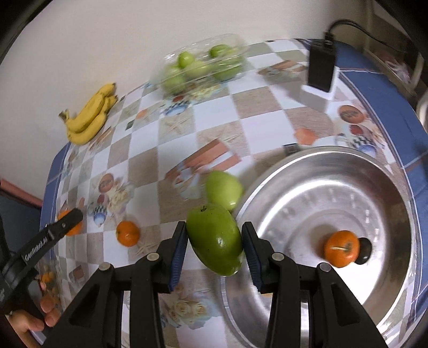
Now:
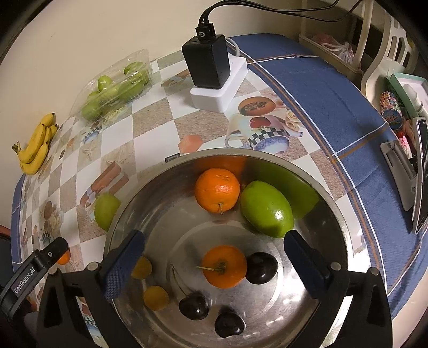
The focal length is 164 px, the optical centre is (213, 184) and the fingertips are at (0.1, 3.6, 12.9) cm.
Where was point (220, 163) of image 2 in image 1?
[343, 161]
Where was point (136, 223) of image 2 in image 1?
[264, 205]
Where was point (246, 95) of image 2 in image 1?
[341, 102]
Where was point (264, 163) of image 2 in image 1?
[372, 167]
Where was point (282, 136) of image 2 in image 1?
[372, 145]
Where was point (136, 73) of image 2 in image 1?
[236, 57]
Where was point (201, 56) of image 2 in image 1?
[325, 61]
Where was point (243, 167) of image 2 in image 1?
[357, 167]
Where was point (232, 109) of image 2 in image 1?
[333, 112]
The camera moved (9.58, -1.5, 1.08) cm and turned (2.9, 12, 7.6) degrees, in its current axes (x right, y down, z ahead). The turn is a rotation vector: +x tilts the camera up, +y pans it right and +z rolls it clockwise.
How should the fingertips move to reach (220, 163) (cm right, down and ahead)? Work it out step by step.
In image 1: (343, 161)
Lens distortion: too large to triangulate
Depth by eye ≈ 14.8 cm
Right of the camera = (x - centre x) · depth / focal length = (220 - 213) · 14.8 / 164 = 0.6 cm
Down from the camera = (y - centre y) · depth / focal length = (163 - 184) · 14.8 / 164 = -1.9 cm
Offset = (right, down, depth) - fingertips = (0.6, -1.9, 14.8) - (0.1, 3.6, 12.9) = (0.5, -5.5, 1.9) cm
Between the fingers? no
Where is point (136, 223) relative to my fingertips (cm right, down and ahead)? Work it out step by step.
In image 1: (264, 205)
Lens distortion: too large to triangulate
Depth by eye ≈ 15.1 cm
Right of the camera ≈ -7.8 cm
Down from the camera ≈ 4.0 cm
Offset = (right, down, depth) - fingertips = (-7.8, 4.0, 15.1) - (0.1, 3.6, 12.9) = (-7.9, 0.4, 2.2) cm
Between the fingers? no
